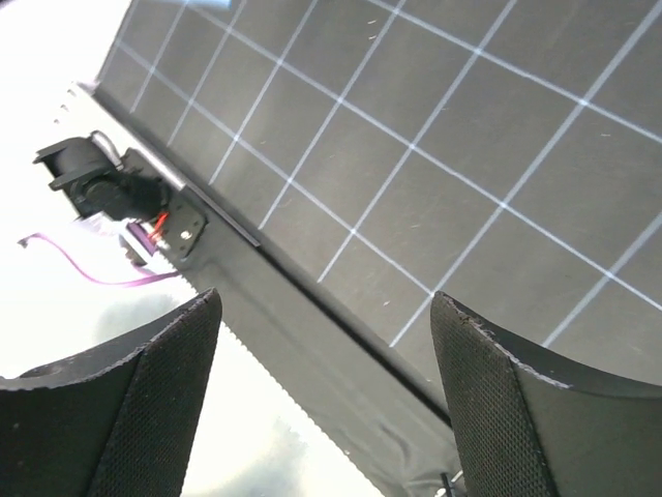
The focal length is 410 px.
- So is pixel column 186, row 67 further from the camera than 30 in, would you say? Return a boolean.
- false
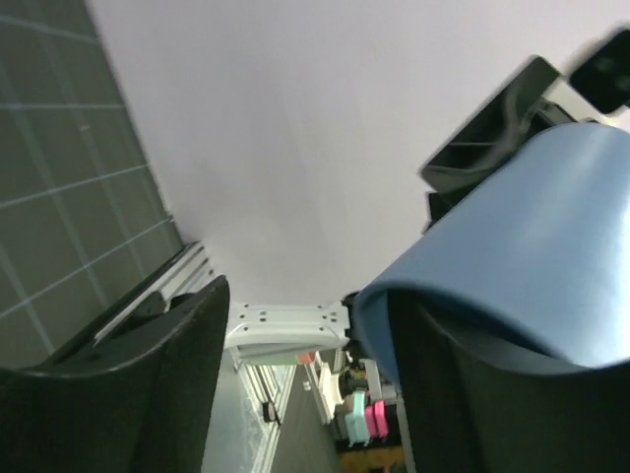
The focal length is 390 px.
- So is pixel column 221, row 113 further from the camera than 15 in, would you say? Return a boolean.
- true
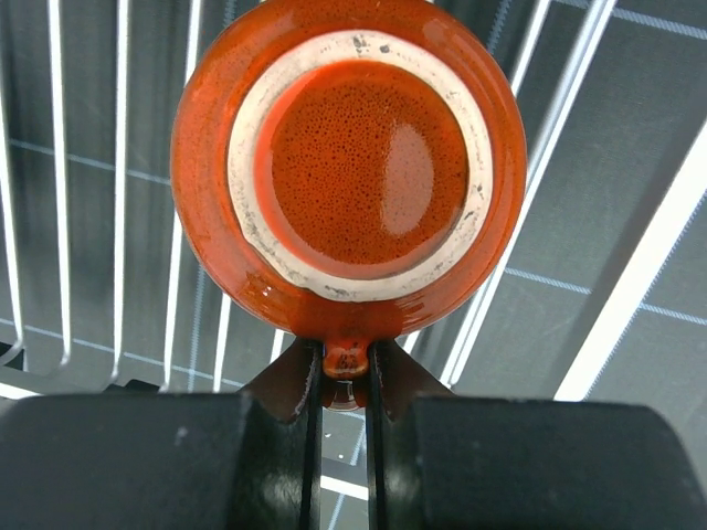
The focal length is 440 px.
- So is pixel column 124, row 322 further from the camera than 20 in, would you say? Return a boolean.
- false
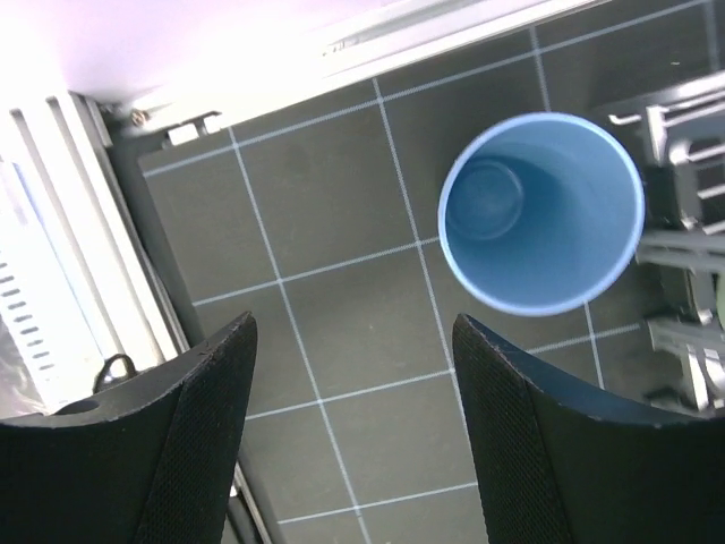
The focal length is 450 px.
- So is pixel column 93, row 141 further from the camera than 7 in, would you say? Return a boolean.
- true
